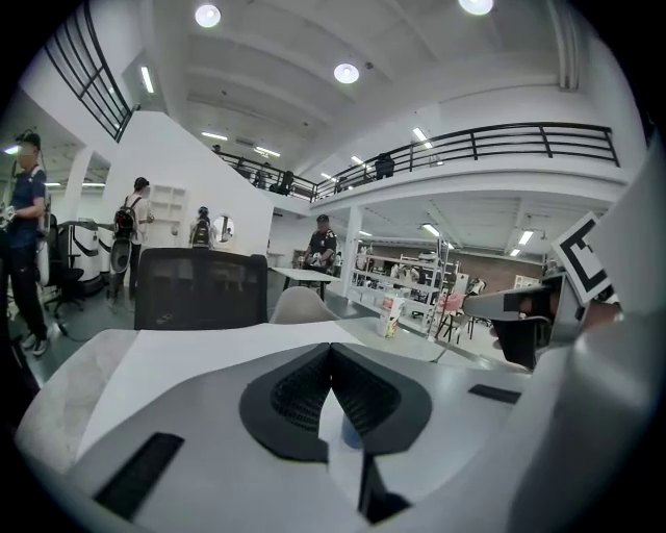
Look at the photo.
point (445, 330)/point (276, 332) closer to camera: Point (276, 332)
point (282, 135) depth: 4.7 meters
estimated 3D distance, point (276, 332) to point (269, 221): 3.4 meters
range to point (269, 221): 3.4 meters
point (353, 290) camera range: 4.0 meters
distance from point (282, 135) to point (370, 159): 3.8 meters
